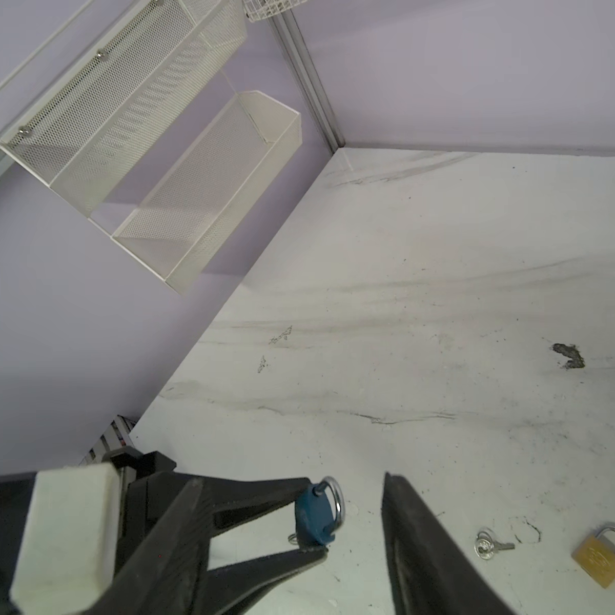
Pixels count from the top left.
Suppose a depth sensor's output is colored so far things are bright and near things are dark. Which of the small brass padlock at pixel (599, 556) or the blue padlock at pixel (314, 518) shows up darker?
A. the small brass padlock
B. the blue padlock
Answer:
B.
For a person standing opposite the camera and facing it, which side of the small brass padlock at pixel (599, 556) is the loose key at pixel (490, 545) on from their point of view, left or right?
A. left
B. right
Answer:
B.
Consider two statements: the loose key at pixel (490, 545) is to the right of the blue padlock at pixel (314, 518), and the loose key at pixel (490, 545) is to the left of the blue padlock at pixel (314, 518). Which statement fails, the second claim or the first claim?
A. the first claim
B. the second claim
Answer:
B.
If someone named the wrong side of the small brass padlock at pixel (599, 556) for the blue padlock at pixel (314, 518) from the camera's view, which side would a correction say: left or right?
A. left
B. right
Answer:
A.
